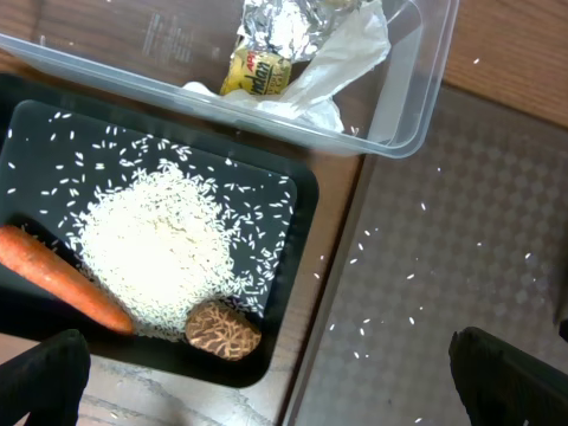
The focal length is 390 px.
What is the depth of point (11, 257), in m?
0.297
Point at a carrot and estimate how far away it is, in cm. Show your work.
Location: (23, 255)
Edge pixels: (52, 293), (70, 267)
Size in pixels = √((70 - 52)² + (293 - 267)²) = 32 px
Actual size ≈ 2.4 cm
Depth = focal length · actual size / size in pixels = 390 · 2.4 / 32 = 29.2 cm
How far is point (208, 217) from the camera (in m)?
0.336
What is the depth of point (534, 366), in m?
0.072
